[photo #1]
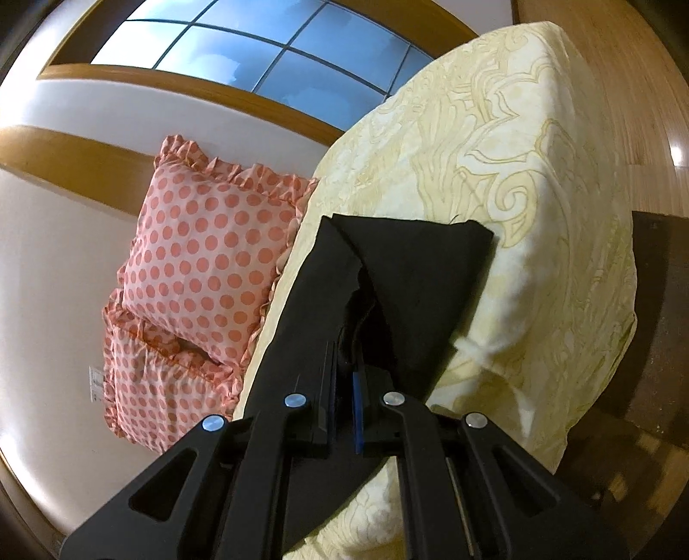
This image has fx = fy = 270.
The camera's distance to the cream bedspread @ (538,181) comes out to 0.072 metres.
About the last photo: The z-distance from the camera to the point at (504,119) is 0.089 metres.
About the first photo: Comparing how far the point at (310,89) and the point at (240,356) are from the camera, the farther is the point at (310,89).
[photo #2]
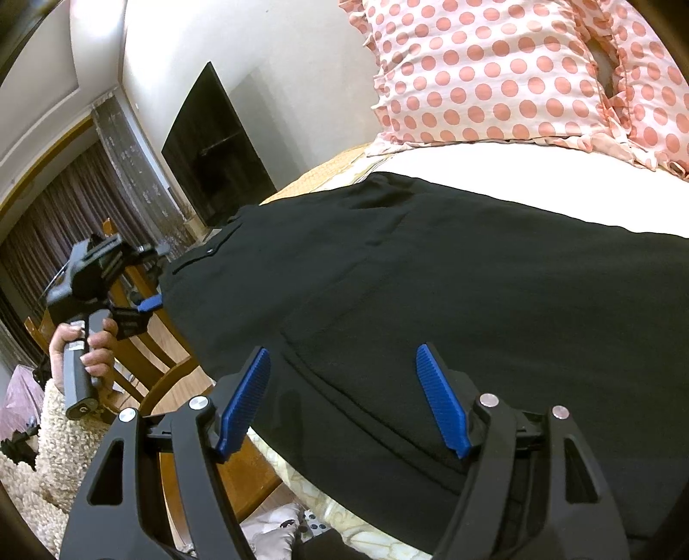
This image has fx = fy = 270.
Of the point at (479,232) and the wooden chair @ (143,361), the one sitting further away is the wooden chair @ (143,361).
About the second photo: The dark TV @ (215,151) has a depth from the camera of 0.888 metres.
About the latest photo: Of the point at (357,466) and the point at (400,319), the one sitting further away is the point at (400,319).
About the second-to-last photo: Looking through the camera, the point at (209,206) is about 0.435 metres away.
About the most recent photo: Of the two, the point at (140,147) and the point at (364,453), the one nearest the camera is the point at (364,453).
